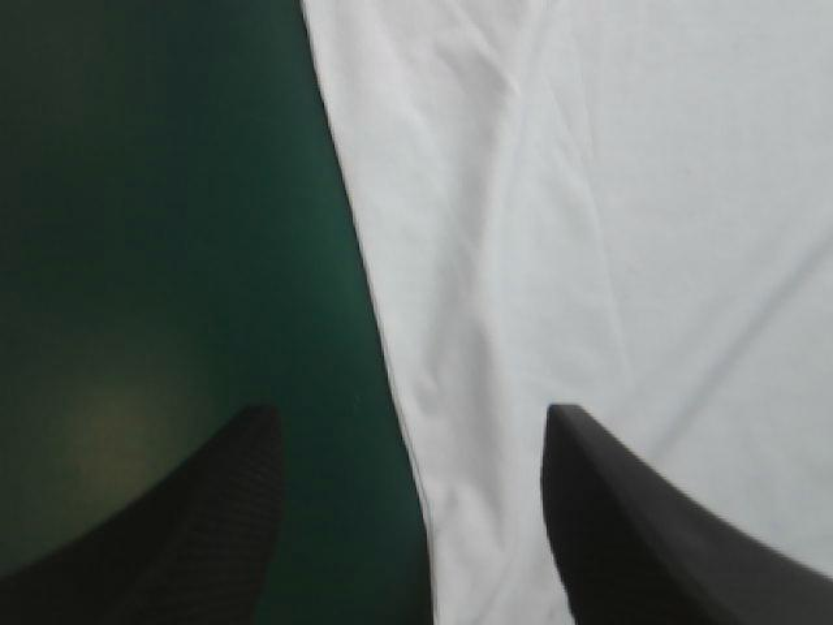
The left/right displacement of the T-shirt seen at 613,236 relative to the tool tip is 97 millimeters to the right.
